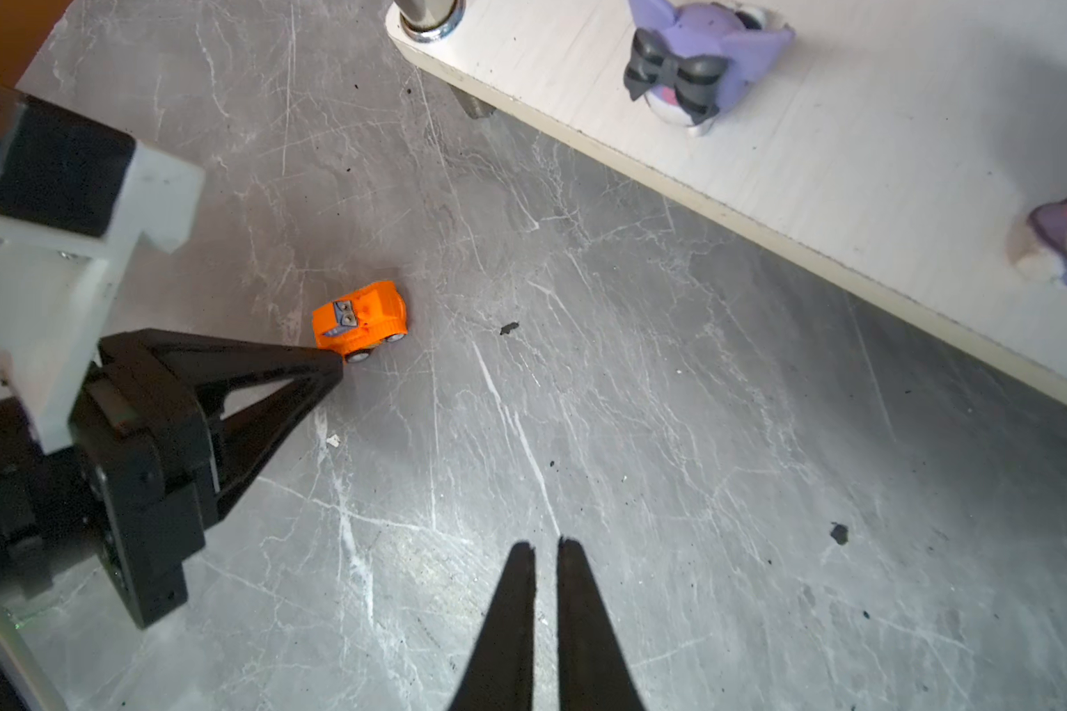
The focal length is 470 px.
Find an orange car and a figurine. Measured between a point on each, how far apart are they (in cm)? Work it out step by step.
Orange car: at (362, 321), depth: about 24.5 cm
Figurine: at (706, 48), depth: about 13.8 cm
Gap across the image: about 16.4 cm
Depth gap = 24.5 - 13.8 = 10.7 cm
Distance = sqrt(gap across the image^2 + depth gap^2) = sqrt(16.4^2 + 10.7^2) = 19.6 cm
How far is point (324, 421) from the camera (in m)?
0.26
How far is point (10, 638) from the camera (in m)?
0.27
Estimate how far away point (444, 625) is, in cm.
22.1
